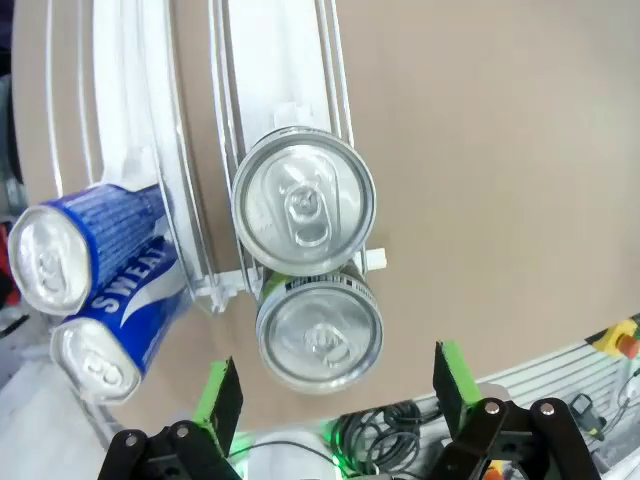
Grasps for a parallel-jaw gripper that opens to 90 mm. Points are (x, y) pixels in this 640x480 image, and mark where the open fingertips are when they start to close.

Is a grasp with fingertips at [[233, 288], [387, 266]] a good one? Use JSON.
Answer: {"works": true}

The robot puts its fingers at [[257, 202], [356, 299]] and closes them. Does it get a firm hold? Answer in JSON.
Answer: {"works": false, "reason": "too_narrow"}

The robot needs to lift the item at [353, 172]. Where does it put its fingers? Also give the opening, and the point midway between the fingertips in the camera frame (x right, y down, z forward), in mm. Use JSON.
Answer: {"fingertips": [[237, 263], [380, 244]], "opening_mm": 68, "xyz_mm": [-8, -2, 168]}

